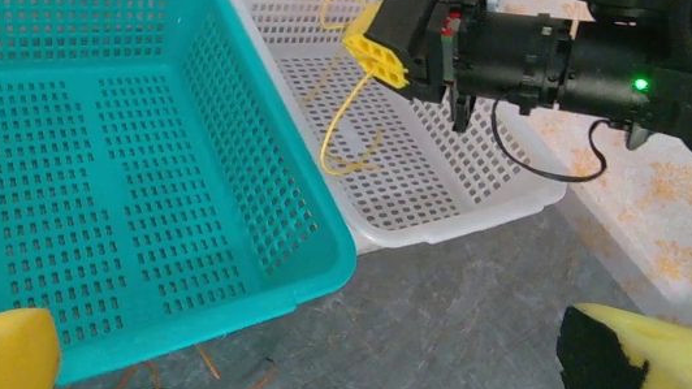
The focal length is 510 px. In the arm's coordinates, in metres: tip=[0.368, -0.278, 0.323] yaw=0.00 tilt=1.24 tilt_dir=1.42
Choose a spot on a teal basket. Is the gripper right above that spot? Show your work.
Teal basket: pixel (103, 167)
Where the gripper would land: below the picture
Gap right in the picture ≈ -0.074 m
Gap up in the picture ≈ 0.254 m
Picture right, in the arm's axes = (cos(yaw), sin(yaw)) = (cos(0.00), sin(0.00)) = (1.000, 0.000)
Picture up, in the arm's axes = (-sin(yaw), cos(yaw)) = (0.000, 1.000)
Move = gap right * picture right + gap up * picture up = -0.074 * (1.000, 0.000) + 0.254 * (0.000, 1.000) = (-0.074, 0.254) m
New position = tip + move = (0.368, -0.278) + (-0.074, 0.254) = (0.294, -0.024) m
Length of the move = sqrt((-0.074)^2 + 0.254^2) = 0.265 m
Lined up (within 0.02 m)? 0.265 >= 0.02, so no
